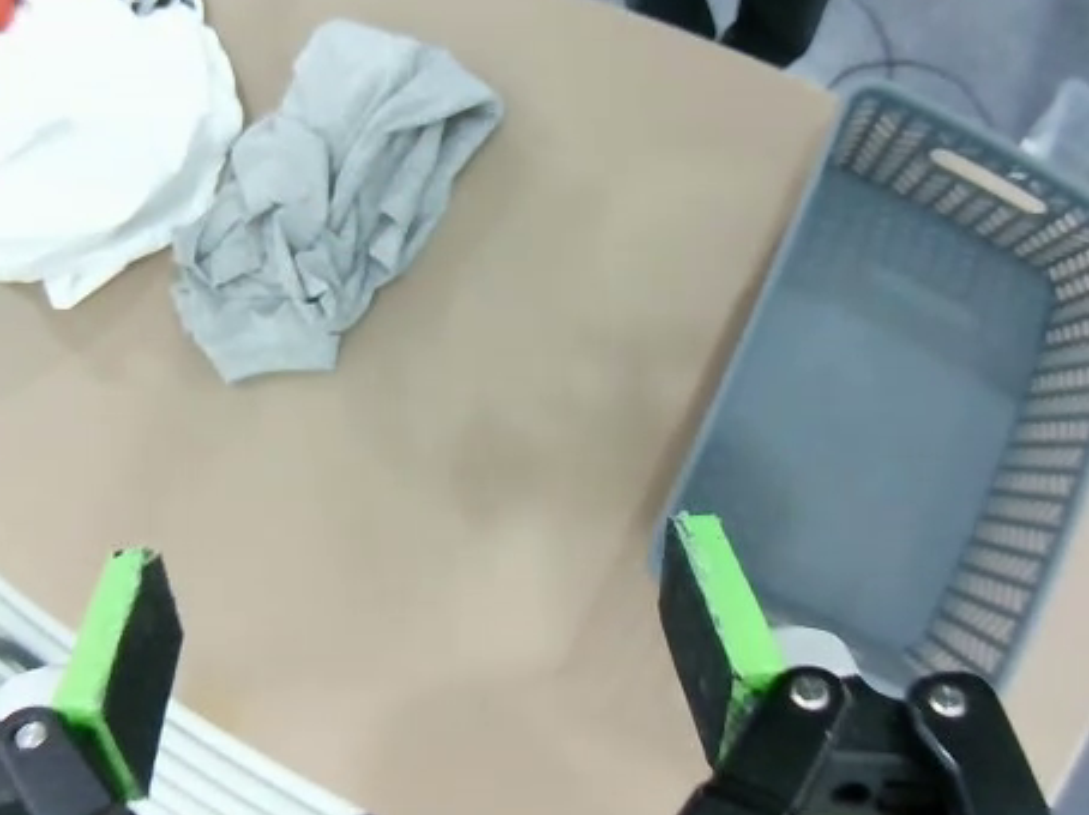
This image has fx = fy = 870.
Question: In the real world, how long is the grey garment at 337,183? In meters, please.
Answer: Roughly 0.263m at its longest.

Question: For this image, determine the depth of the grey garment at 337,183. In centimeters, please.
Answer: It's about 55.9cm away.

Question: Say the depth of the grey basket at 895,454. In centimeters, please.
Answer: Approximately 52.4cm.

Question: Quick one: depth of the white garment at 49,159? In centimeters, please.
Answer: 51.8cm from the camera.

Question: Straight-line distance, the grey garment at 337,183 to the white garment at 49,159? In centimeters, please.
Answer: Estimated: 19.2cm.

